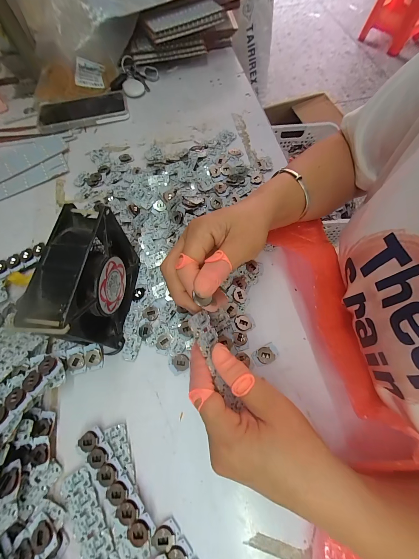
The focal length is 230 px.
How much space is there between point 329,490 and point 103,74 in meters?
0.682

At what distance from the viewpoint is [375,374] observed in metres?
0.204

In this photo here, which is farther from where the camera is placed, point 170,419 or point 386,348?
point 170,419

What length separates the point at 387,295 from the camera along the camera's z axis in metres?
0.189

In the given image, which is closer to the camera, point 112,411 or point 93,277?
point 93,277

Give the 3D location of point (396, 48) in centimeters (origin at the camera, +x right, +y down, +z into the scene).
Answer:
(138.7, -171.5, 170.8)

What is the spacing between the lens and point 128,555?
204mm

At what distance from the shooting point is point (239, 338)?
27.3 cm

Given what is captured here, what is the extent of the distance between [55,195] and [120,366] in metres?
0.293

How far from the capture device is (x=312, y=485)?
0.149 metres

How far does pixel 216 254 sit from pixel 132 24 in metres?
0.502

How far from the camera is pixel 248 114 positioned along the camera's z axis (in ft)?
1.408

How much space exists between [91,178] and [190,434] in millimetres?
392

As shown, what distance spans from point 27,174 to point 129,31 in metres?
0.325

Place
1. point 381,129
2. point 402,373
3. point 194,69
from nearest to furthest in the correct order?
point 402,373 < point 381,129 < point 194,69

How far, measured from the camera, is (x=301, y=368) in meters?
0.264

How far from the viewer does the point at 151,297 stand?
29.6 cm

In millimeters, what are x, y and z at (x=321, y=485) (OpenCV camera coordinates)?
(72, 132, 148)

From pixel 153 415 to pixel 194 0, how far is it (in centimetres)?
69.7

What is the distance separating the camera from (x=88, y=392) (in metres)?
0.260

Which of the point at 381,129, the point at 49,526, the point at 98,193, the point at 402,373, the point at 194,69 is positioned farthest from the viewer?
the point at 194,69

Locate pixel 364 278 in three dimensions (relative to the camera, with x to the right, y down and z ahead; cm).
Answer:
(14.1, -0.1, 20.8)
